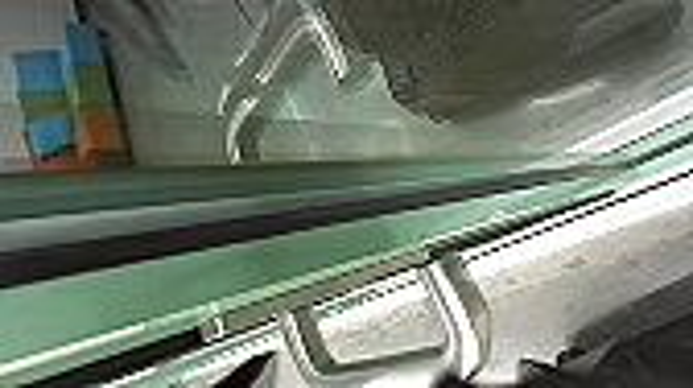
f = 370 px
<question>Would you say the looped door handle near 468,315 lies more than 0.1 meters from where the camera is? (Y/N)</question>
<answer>Y.</answer>
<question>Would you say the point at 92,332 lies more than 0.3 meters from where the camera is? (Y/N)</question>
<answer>N.</answer>
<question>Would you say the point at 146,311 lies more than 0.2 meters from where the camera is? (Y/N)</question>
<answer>N.</answer>
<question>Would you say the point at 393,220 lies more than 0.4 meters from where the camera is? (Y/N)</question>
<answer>N.</answer>
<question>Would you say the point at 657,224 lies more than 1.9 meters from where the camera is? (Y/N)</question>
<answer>N.</answer>
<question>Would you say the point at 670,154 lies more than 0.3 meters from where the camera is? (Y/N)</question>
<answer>Y.</answer>
